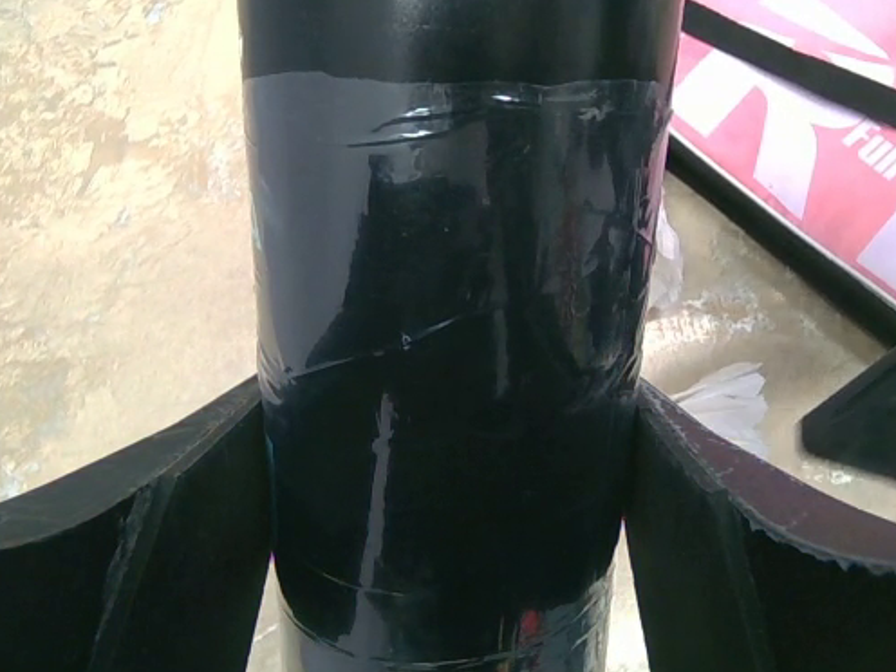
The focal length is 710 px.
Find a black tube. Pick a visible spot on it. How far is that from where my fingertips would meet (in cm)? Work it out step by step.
Where the fingertips would meet: at (454, 386), depth ≈ 14.8 cm
Black tube: at (459, 87), depth ≈ 8.2 cm
Forward = object depth − fingertip depth = 8.2 − 14.8 = -6.6 cm
Right of the fingertips ≈ 0.4 cm
Down from the fingertips ≈ -4.5 cm
Straight-line distance = √(forward² + right² + down²) = √((-6.6)² + 0.4² + (-4.5)²) = 8.0 cm
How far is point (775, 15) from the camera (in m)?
0.353
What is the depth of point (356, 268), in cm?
9.0
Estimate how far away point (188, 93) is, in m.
0.368
